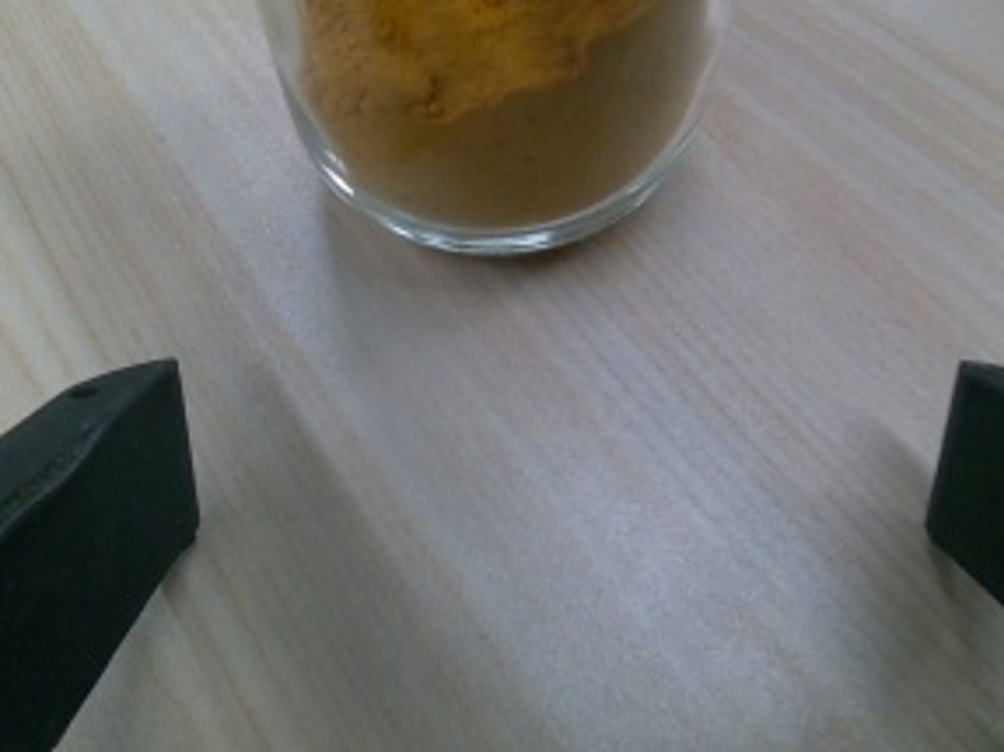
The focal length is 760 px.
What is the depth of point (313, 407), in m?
0.136
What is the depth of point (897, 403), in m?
0.134
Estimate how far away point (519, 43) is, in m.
0.104
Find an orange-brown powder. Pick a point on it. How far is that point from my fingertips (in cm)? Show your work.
Where the fingertips would meet: pixel (552, 383), depth ~ 11.2 cm
Orange-brown powder: pixel (505, 43), depth ~ 10.4 cm
Forward = object depth - fingertip depth = 10.4 - 11.2 = -0.8 cm
Right of the fingertips ~ -0.7 cm
Down from the fingertips ~ -4.7 cm
Total distance = sqrt(forward**2 + right**2 + down**2) = sqrt((-0.8)**2 + (-0.7)**2 + (-4.7)**2) = 4.8 cm
